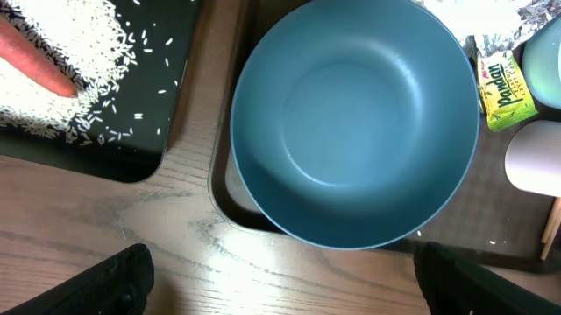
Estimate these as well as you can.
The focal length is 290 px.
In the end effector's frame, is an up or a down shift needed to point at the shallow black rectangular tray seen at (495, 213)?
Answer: down
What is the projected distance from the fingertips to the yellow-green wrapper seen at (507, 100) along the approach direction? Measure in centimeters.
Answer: 19.3 cm
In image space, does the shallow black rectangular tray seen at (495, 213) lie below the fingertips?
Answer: no
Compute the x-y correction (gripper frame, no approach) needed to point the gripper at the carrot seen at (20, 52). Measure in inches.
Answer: left 7.6 in, then up 2.0 in
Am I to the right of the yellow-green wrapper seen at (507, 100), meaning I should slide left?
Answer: no
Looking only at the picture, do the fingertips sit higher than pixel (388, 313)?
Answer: yes
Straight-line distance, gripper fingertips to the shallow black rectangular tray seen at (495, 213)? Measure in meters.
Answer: 0.314 m
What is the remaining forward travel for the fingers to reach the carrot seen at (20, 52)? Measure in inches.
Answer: 5.9 in
